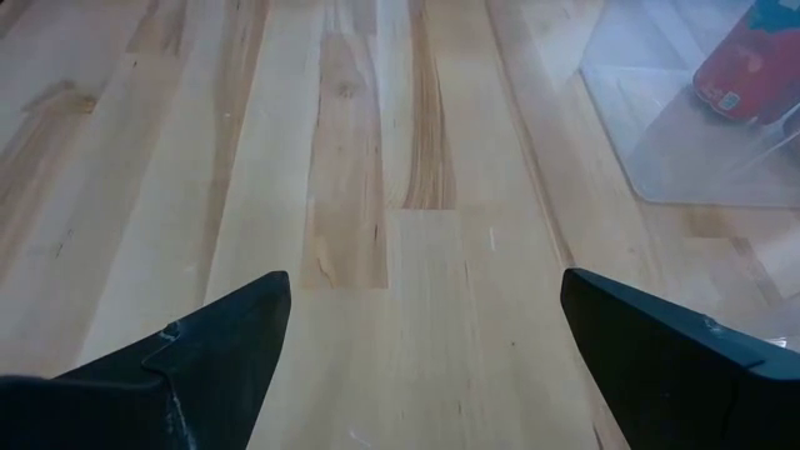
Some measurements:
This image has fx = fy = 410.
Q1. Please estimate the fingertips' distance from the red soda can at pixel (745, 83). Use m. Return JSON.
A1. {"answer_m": 0.329}

